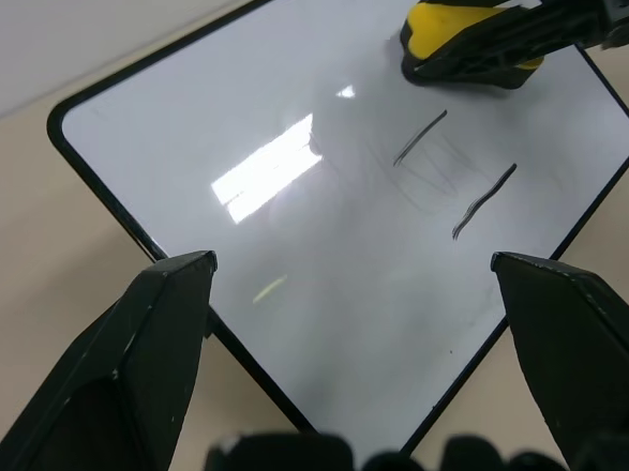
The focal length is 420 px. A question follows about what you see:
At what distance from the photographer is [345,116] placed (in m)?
0.194

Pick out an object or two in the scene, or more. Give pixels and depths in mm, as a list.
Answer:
- yellow eraser (460,25): 196 mm
- drawings (419,137): 206 mm

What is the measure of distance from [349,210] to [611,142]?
18.2 cm

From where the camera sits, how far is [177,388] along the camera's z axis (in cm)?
7.8

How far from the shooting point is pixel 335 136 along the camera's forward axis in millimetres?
190

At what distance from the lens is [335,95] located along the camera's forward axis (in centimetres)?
19.5

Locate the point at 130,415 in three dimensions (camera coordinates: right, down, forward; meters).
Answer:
(-0.027, 0.027, 0.062)

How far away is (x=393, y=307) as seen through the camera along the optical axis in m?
0.182

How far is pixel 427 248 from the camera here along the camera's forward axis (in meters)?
0.194

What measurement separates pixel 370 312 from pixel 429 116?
0.341ft

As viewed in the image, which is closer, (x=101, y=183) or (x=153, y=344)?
(x=153, y=344)

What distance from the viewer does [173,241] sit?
0.159 m

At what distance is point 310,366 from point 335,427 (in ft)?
0.084

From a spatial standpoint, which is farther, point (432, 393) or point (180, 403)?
point (432, 393)

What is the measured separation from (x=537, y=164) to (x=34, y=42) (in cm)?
32.0

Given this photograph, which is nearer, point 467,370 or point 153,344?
point 153,344

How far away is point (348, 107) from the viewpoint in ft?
0.643

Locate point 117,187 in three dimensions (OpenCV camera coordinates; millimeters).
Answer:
(-73, -18, 156)
